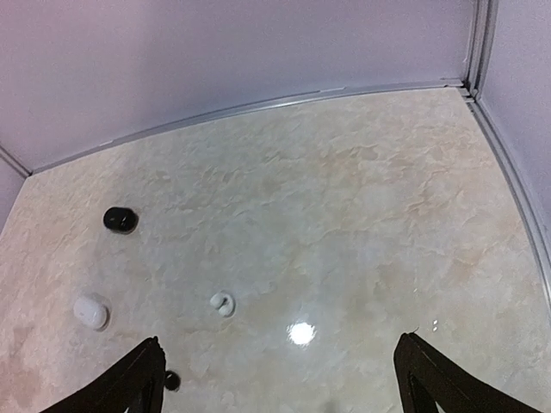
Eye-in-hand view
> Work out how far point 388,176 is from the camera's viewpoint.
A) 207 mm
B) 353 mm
B
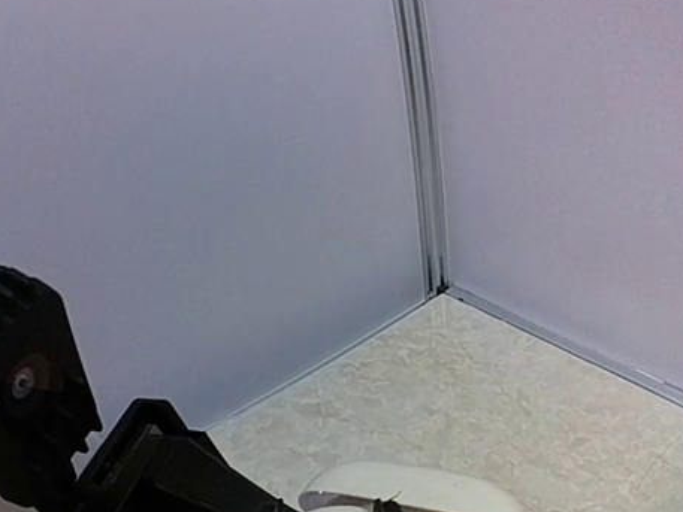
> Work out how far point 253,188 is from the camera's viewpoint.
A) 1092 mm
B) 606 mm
B
